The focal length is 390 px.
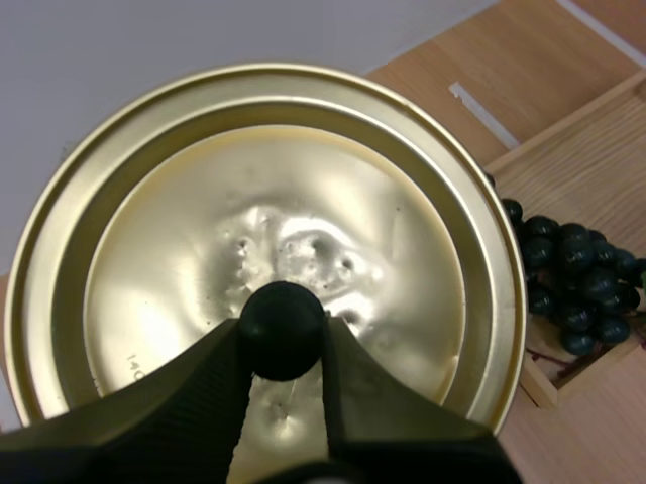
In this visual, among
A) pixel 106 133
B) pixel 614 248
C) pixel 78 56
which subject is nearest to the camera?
pixel 106 133

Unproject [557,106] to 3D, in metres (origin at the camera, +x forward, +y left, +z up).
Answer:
(0.359, -0.210, 0.125)

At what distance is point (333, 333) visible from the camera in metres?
0.11

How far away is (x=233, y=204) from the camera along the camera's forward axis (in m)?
0.17

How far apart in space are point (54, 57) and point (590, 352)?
540 millimetres

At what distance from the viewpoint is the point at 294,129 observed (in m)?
0.17

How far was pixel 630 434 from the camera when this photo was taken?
0.857 feet

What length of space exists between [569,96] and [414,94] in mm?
144

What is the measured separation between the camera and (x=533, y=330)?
0.28 meters

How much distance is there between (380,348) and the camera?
165 mm

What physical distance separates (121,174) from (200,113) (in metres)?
0.04

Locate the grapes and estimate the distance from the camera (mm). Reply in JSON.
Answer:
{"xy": [575, 273], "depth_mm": 243}

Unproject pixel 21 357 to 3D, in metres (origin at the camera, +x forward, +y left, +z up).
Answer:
(0.143, 0.114, -0.043)

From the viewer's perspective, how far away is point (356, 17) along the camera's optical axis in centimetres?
38.8

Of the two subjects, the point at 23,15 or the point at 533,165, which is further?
the point at 23,15

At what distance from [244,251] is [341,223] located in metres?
0.04

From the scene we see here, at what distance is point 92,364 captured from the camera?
6.10 inches
